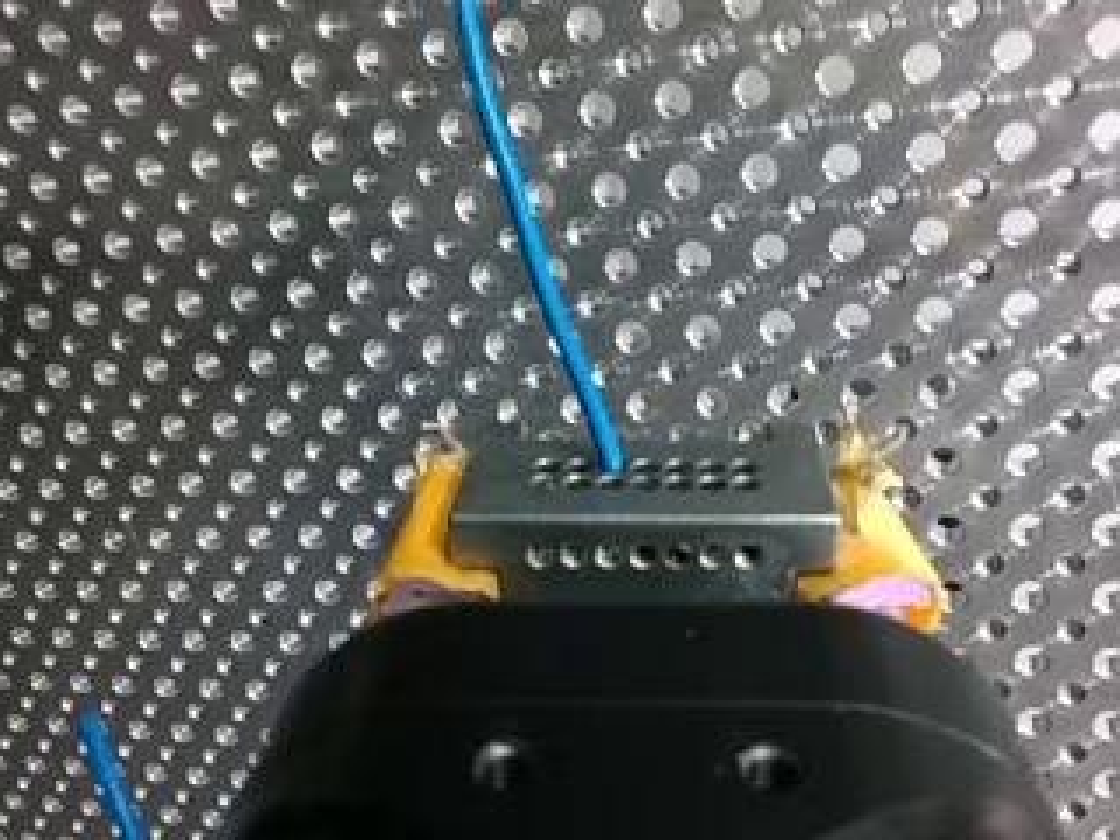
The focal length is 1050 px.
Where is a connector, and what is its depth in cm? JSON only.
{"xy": [638, 533], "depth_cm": 12.3}
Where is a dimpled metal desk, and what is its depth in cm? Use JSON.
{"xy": [1037, 264], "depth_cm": 25.5}
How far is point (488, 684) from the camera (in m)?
0.083
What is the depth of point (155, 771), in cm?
41.5
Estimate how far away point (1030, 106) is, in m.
0.243
